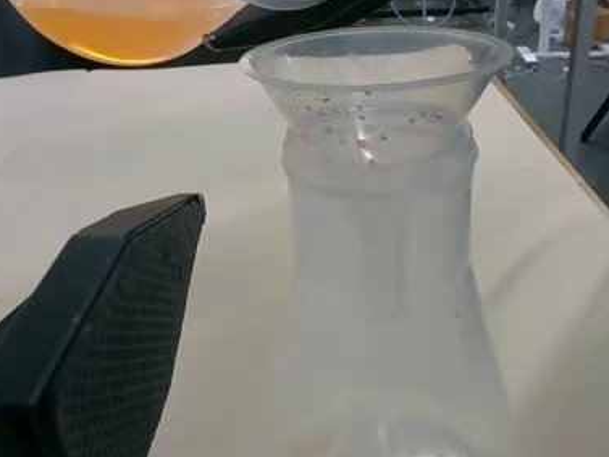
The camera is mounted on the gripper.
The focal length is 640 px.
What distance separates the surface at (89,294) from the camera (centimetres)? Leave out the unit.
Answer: 6.8
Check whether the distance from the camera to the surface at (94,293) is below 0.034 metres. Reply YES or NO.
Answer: NO
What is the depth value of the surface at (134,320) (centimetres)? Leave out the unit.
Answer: 7.5
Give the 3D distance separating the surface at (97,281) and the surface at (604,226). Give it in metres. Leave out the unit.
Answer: 0.385
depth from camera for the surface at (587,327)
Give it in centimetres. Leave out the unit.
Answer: 30.7
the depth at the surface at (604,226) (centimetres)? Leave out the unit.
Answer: 38.7
